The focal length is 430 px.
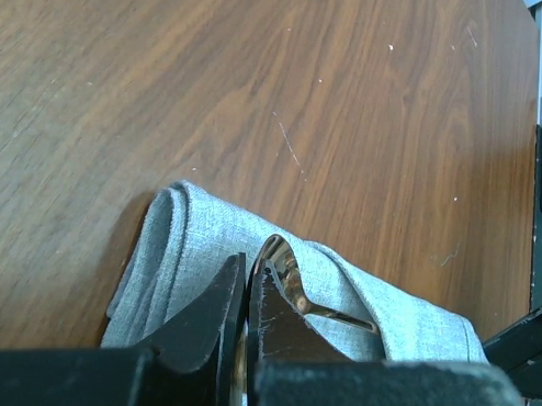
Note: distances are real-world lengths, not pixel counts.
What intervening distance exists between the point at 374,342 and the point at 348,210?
0.084 meters

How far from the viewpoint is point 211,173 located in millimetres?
211

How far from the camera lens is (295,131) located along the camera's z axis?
0.839ft

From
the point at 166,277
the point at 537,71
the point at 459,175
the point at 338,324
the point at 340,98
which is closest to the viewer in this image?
the point at 166,277

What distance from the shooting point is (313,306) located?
202 millimetres

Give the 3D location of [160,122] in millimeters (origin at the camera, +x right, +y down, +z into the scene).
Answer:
(-51, -37, 198)

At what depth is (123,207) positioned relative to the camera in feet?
0.589

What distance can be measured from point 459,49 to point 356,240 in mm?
282

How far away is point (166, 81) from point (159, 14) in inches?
1.38

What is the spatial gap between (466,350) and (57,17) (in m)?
0.296

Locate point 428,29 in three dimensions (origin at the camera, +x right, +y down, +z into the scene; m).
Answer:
(0.148, -0.164, 0.397)

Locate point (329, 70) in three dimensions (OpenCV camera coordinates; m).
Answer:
(0.040, -0.089, 0.287)

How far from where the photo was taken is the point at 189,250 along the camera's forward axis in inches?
6.39

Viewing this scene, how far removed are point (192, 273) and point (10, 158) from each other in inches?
3.09

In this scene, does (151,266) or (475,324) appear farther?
(475,324)

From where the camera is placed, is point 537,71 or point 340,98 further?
point 537,71

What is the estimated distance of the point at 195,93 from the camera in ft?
0.700

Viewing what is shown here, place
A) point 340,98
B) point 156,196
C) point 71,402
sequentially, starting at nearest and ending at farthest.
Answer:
point 71,402, point 156,196, point 340,98

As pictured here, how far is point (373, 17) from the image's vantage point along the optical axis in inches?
13.25

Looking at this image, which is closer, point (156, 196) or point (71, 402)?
point (71, 402)

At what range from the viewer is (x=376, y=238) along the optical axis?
288 millimetres

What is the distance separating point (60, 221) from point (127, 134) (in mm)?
47

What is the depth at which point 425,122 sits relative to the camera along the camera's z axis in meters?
0.360
